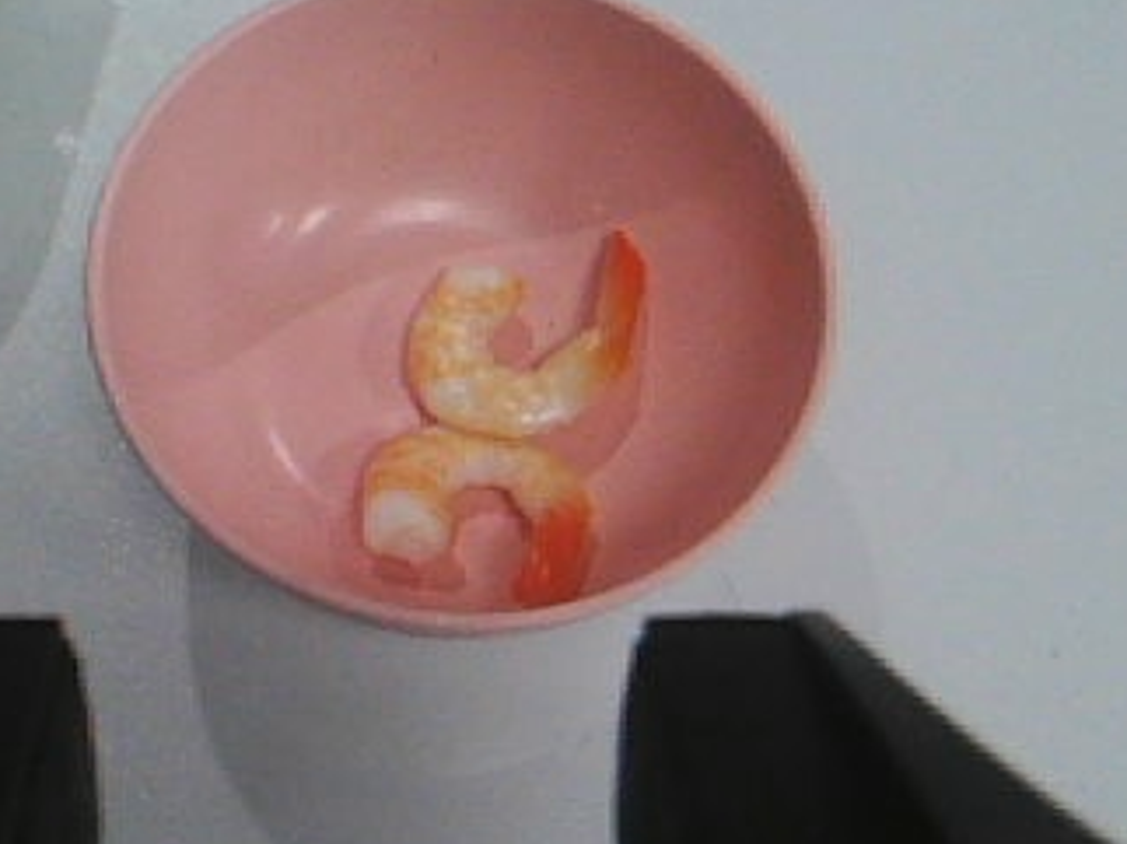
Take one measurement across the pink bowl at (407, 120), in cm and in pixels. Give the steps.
True span: about 13.2 cm
Opposite edges: (210, 46), (708, 543)
Span in pixels = sqrt((708 - 210)^2 + (543 - 46)^2) = 704 px
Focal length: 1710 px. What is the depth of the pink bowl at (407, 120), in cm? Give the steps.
Distance = focal length * true span / span in pixels = 1710 * 13.2 / 704 = 32.1 cm
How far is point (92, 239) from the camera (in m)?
0.31
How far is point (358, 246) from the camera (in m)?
0.36
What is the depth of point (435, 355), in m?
0.35
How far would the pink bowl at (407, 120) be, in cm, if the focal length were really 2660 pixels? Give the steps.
Distance = focal length * true span / span in pixels = 2660 * 13.2 / 704 = 49.9 cm
